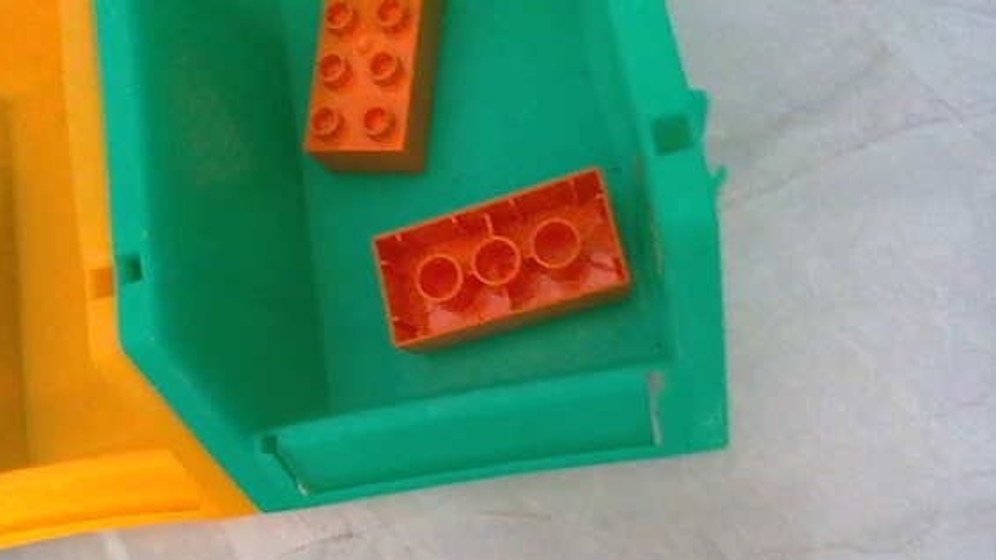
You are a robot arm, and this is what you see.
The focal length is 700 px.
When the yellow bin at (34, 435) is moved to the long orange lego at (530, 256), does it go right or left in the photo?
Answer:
Right.
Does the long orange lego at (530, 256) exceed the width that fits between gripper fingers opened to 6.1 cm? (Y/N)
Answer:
N.
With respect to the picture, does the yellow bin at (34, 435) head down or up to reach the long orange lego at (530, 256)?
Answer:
Up.
